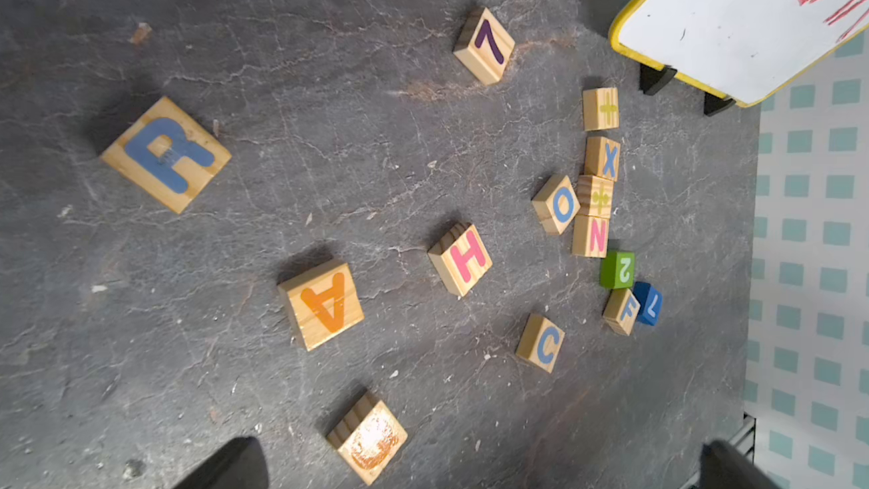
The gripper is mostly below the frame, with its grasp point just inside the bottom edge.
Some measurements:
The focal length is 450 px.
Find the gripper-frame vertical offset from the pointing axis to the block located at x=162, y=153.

Up 3.3 cm

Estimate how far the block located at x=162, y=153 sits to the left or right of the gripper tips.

Left 11.5 cm

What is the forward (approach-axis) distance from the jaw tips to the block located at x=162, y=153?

9.2 cm

